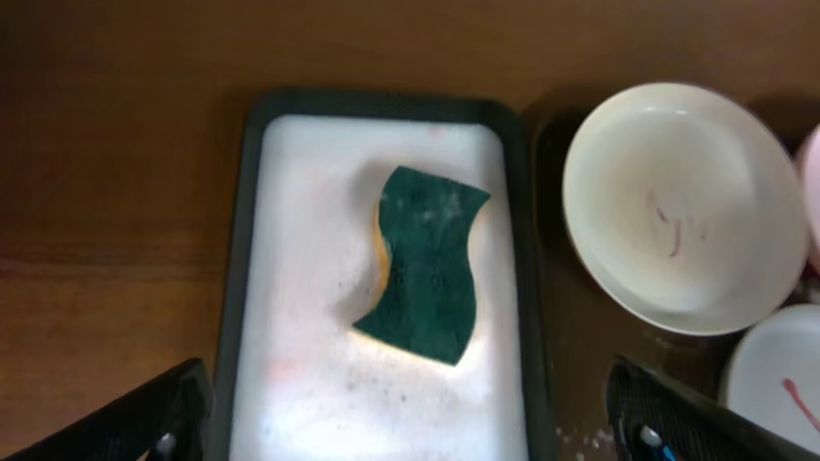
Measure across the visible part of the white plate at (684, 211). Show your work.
Actual size ≈ 18.7 cm
Opposite edges: (656, 83), (710, 334)
Size in the image = √((710 - 656)² + (334 - 83)²) = 257 px
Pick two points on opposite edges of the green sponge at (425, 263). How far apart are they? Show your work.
Actual size ≈ 11.2 cm
Opposite edges: (408, 352), (443, 178)
Size in the image = √((443 - 408)² + (352 - 178)²) = 177 px
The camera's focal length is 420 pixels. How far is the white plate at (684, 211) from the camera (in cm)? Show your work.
Depth = focal length · actual size / size in the image = 420 · 18.7 / 257 = 30.6 cm
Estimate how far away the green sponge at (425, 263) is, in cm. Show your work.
Depth = focal length · actual size / size in the image = 420 · 11.2 / 177 = 26.6 cm
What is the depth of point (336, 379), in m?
0.254
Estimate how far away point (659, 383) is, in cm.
7.8
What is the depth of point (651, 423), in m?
0.076
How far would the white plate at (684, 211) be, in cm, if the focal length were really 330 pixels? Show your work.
Depth = focal length · actual size / size in the image = 330 · 18.7 / 257 = 24.0 cm
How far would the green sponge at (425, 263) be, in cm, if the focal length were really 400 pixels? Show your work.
Depth = focal length · actual size / size in the image = 400 · 11.2 / 177 = 25.3 cm
